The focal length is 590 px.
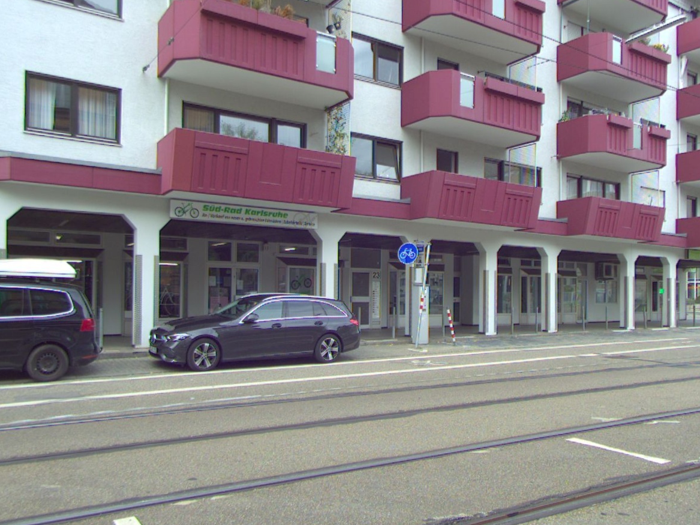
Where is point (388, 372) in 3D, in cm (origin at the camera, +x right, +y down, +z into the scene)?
(69, 188, 1046)

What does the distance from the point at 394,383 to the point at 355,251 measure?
12.6 metres

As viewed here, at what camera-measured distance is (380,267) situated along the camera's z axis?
22.4 m

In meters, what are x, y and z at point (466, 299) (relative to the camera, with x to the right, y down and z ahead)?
(4.97, 1.54, 25.19)

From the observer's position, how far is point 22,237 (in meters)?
15.7

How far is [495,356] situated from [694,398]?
5.16 metres

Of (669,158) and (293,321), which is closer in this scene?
(293,321)

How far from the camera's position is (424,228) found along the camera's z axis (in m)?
18.5

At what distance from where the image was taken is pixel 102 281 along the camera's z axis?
16838 mm

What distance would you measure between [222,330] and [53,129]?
18.6 ft

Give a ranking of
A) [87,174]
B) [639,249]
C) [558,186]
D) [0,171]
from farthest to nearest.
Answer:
1. [639,249]
2. [558,186]
3. [87,174]
4. [0,171]

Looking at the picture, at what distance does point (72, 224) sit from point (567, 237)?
674 inches

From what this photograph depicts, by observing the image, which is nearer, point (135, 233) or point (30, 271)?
point (30, 271)

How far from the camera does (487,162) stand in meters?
23.3

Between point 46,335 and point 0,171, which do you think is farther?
point 0,171

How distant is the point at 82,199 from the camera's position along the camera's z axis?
12.9 meters

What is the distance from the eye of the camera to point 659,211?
2621cm

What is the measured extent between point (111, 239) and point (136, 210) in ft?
13.0

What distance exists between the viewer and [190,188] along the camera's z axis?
13133 mm

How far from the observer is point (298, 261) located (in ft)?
66.1

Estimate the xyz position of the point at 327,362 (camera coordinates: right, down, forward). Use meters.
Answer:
(-0.46, 1.99, 12.12)

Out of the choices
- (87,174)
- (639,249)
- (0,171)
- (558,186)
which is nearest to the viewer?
(0,171)

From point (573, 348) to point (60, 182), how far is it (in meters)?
12.7
